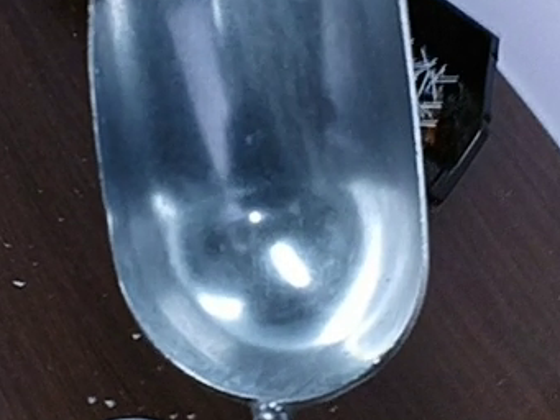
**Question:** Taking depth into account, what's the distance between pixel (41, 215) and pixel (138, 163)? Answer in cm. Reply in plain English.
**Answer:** Somewhere around 23.2 centimeters.

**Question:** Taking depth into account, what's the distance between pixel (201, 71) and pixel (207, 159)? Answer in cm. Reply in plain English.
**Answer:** Somewhere around 1.8 centimeters.

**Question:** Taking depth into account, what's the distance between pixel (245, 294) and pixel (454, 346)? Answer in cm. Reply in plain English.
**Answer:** Somewhere around 31.8 centimeters.

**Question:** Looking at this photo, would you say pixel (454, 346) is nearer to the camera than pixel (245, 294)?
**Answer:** No.

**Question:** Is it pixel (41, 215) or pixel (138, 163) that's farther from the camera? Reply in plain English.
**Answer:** That's pixel (41, 215).

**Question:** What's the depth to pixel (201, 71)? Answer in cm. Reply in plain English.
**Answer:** Depth: 11.1 centimeters.

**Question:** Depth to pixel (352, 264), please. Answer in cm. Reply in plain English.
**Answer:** Its depth is about 10.9 centimeters.

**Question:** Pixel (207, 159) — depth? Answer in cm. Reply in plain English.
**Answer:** Estimated at 11.5 centimeters.

